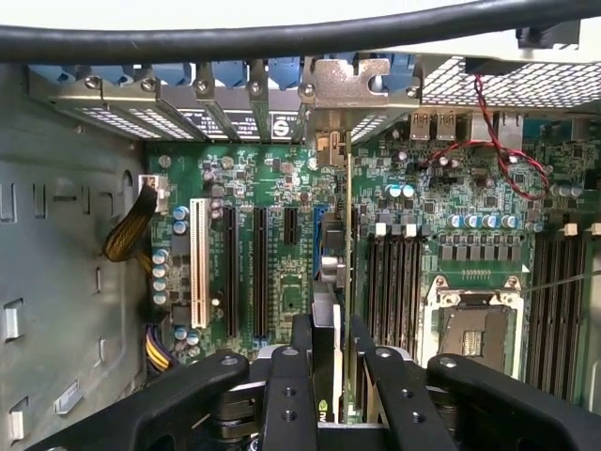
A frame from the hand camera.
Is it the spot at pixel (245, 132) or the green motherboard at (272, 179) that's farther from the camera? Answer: The green motherboard at (272, 179).
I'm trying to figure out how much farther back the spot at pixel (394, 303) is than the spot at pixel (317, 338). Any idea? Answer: Approximately 12.9 cm.
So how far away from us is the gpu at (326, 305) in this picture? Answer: Approximately 14.5 cm.
